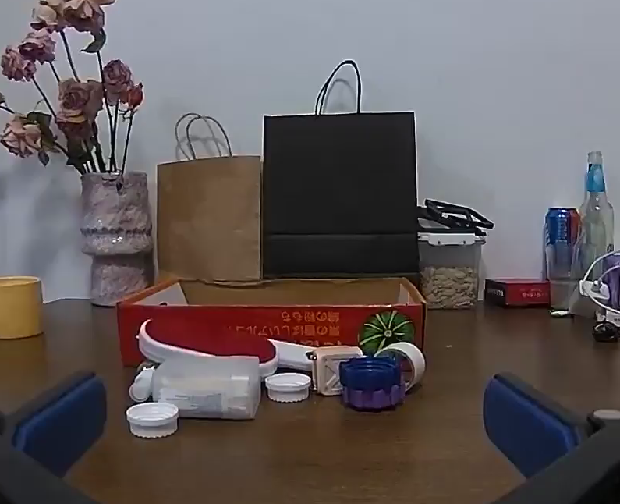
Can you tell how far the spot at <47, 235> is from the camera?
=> 111.8 cm
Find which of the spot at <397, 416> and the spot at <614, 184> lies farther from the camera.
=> The spot at <614, 184>
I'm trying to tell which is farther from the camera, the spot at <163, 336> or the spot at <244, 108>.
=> The spot at <244, 108>
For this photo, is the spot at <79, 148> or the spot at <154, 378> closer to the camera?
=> The spot at <154, 378>
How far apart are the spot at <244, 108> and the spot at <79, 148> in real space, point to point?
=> 31.2 cm
